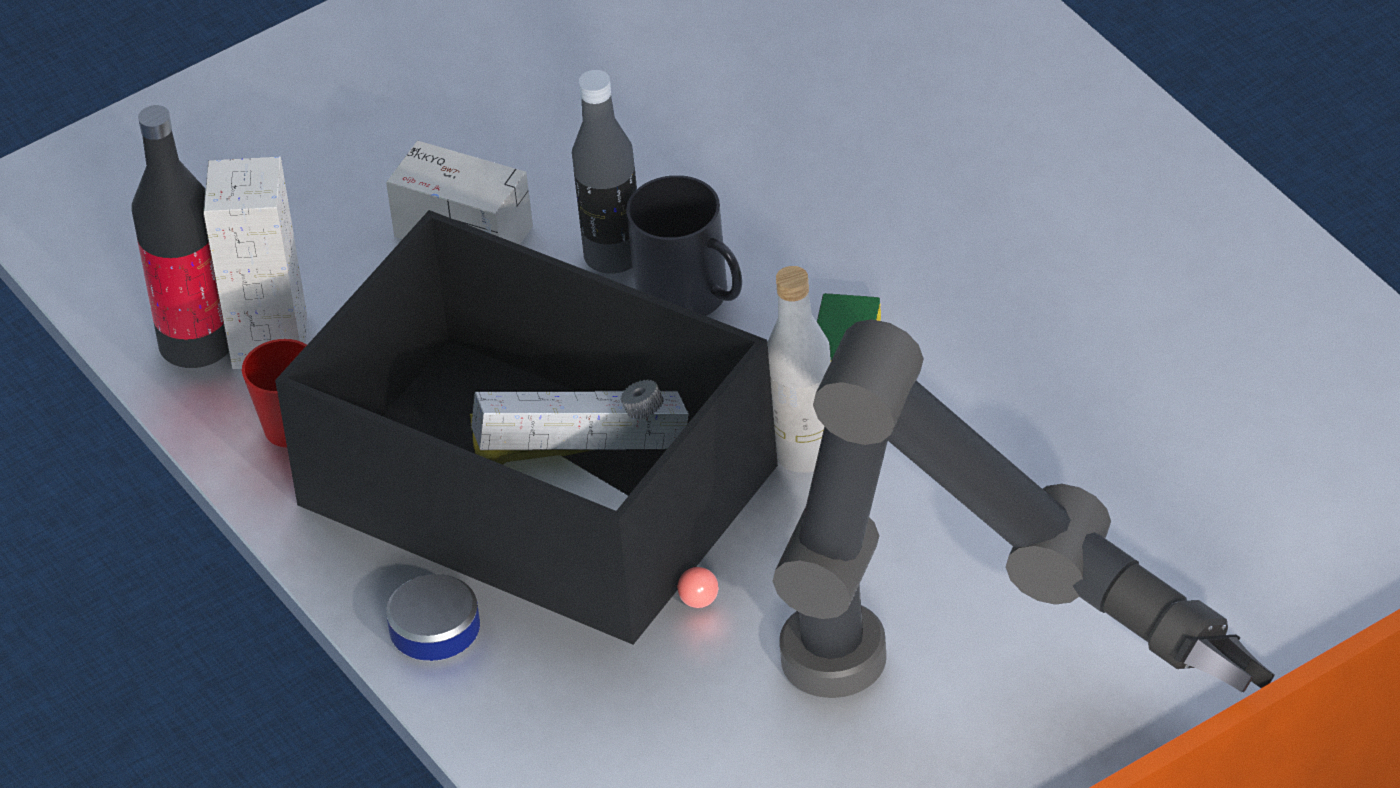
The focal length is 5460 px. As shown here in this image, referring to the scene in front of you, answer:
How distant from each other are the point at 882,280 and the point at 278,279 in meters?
0.60

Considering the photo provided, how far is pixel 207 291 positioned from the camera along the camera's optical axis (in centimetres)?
529.3

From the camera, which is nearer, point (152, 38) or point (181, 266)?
point (181, 266)

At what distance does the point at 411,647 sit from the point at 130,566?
4.109ft

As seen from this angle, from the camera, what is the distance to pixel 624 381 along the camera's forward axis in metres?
5.24

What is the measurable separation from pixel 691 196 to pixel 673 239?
8.9 cm

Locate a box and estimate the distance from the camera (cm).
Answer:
(572, 421), 511.4 cm

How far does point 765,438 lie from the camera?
16.928 ft

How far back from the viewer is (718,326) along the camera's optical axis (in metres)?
5.10

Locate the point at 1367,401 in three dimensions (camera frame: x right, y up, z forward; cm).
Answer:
(63.7, -0.7, 521.3)

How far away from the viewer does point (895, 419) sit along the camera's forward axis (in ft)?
15.44

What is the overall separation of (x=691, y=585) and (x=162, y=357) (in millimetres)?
642

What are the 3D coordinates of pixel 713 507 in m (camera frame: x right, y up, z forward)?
(0.013, -0.106, 5.109)

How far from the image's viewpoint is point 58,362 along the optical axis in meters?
6.48

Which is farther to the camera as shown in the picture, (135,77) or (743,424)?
(135,77)

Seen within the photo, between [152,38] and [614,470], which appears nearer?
[614,470]

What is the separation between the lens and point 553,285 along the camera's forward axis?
5198 mm

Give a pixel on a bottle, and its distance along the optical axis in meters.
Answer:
(603, 178), 5.315 meters

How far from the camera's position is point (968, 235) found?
17.751ft
